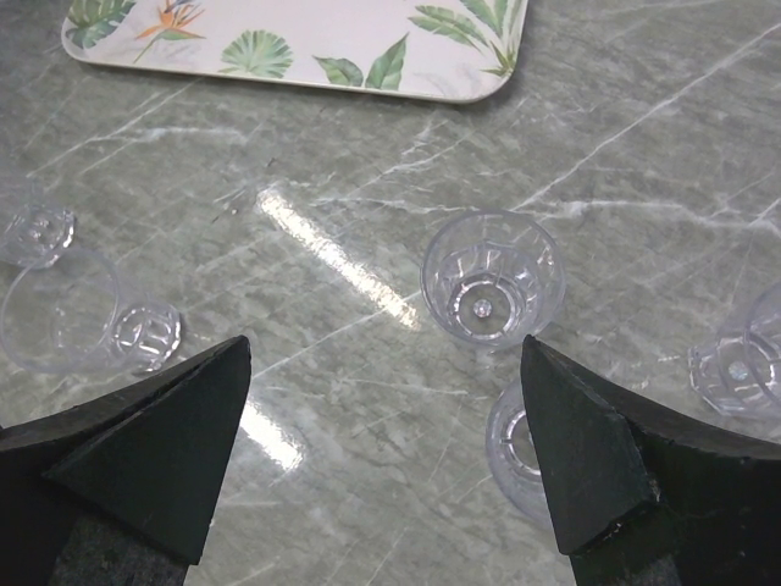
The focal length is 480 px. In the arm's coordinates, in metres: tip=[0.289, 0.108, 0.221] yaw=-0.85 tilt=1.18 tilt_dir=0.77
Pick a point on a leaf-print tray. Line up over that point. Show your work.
Leaf-print tray: pixel (430, 49)
Where the gripper would land: (429, 401)
Error right in the picture ~ 0.007 m
Error up in the picture ~ 0.308 m
Picture right, in the arm's axes = (cos(yaw), sin(yaw)) = (cos(-0.85), sin(-0.85)) = (0.660, -0.751)
Picture up, in the arm's axes = (-sin(yaw), cos(yaw)) = (0.751, 0.660)
Move = error right * picture right + error up * picture up = 0.007 * (0.660, -0.751) + 0.308 * (0.751, 0.660) = (0.236, 0.198) m
Goal = tip + move = (0.289, 0.108) + (0.236, 0.198) = (0.525, 0.306) m
Distance to move = sqrt(0.236**2 + 0.198**2) = 0.308 m
Lined up to begin with (within 0.02 m)? 0.308 >= 0.02, so no
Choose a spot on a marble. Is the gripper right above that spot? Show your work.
Marble: pixel (275, 210)
Where the gripper would land: (429, 401)
Error right in the picture ~ -0.129 m
Error up in the picture ~ 0.160 m
Picture right, in the arm's axes = (cos(yaw), sin(yaw)) = (cos(-0.85), sin(-0.85)) = (0.660, -0.751)
Picture up, in the arm's axes = (-sin(yaw), cos(yaw)) = (0.751, 0.660)
Move = error right * picture right + error up * picture up = -0.129 * (0.660, -0.751) + 0.160 * (0.751, 0.660) = (0.035, 0.202) m
Goal = tip + move = (0.289, 0.108) + (0.035, 0.202) = (0.324, 0.310) m
Distance to move = sqrt(0.035**2 + 0.202**2) = 0.205 m
Lined up (within 0.02 m)? 0.205 >= 0.02, so no
